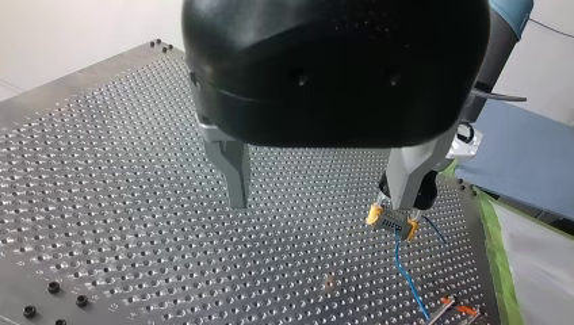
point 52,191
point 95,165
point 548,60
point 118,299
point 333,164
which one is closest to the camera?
point 118,299

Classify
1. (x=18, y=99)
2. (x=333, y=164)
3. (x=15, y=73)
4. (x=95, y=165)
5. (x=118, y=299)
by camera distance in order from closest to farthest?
(x=118, y=299) < (x=95, y=165) < (x=18, y=99) < (x=333, y=164) < (x=15, y=73)

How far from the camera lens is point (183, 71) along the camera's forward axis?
878 millimetres

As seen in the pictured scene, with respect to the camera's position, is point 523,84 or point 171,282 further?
point 523,84

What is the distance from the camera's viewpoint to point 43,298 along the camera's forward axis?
0.38 meters

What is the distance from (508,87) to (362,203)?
3.557 ft

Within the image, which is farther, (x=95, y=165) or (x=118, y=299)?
(x=95, y=165)

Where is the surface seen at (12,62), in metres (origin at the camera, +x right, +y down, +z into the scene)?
(-1.145, -0.462, 1.689)

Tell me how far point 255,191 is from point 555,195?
0.81 metres

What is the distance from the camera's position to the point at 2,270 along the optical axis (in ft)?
1.28

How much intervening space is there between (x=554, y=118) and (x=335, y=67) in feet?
5.66

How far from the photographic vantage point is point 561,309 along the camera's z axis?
0.71 meters

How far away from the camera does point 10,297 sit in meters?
0.37

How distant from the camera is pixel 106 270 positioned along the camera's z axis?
0.43 metres

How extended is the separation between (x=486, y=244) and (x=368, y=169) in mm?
260

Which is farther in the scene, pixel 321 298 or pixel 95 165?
pixel 95 165

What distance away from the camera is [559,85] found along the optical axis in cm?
146.2

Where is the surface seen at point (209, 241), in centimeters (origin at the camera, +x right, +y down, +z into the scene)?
(-10.4, 8.4, 51.9)

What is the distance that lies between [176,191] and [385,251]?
0.33m

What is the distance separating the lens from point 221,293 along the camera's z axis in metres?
0.46

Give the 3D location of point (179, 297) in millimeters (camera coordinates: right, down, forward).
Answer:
(-120, 130, 439)

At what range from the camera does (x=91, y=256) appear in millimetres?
439

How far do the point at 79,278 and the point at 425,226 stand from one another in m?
0.56
